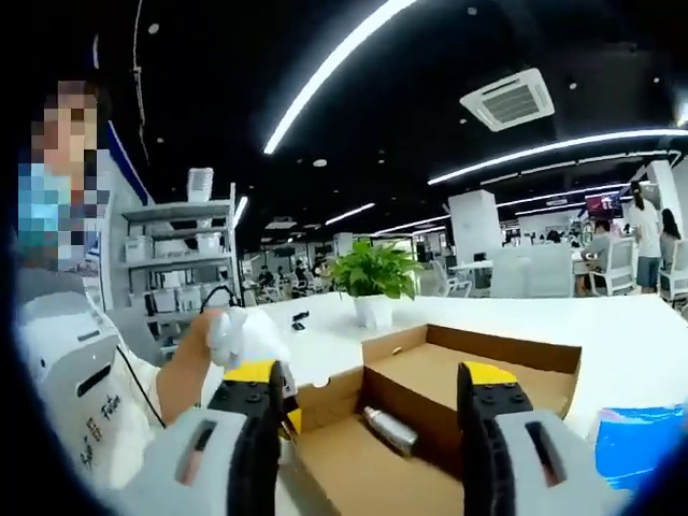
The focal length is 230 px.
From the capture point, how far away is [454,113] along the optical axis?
7.182 feet

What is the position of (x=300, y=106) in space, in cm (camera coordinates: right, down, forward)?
(-58.5, -150.3, 176.4)

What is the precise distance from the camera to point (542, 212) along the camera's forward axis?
13.417 ft

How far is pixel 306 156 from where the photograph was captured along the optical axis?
10.052 ft

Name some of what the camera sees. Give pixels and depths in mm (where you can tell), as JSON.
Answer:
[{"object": "box", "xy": [452, 376], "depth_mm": 266}, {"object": "blue pack", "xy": [640, 440]}, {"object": "potted plant", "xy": [373, 282], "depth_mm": 775}, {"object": "tube", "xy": [388, 427], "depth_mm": 247}]

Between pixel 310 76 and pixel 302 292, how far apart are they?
14.456 feet

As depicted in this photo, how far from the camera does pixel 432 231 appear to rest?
5.287 metres

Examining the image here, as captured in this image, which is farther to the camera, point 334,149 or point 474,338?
point 334,149

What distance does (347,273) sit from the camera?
82.4cm

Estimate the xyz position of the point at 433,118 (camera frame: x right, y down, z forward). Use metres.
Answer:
(0.919, -1.814, 2.346)

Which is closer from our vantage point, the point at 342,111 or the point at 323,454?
the point at 323,454

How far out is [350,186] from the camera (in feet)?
14.185

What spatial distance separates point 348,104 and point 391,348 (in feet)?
8.392

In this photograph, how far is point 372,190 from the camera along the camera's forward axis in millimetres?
4617

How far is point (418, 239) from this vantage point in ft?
17.455

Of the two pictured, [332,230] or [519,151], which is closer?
[519,151]

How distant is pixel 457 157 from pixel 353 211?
2.859 m

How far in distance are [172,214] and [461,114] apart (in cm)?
359.7
